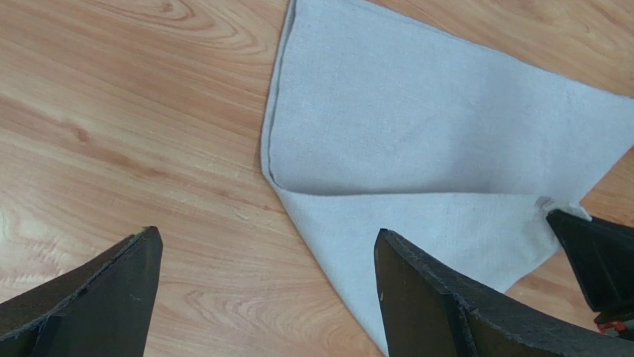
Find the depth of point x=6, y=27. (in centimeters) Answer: Roughly 30.0 cm from the viewpoint.
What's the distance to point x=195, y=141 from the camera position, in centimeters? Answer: It's 35.9 cm away.
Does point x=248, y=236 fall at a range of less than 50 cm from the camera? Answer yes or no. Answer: yes
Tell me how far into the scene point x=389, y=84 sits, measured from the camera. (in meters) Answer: Roughly 0.438 m from the viewpoint.
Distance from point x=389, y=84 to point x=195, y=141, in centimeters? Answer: About 18.4 cm.
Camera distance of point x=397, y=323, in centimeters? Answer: 12.5 cm or so.
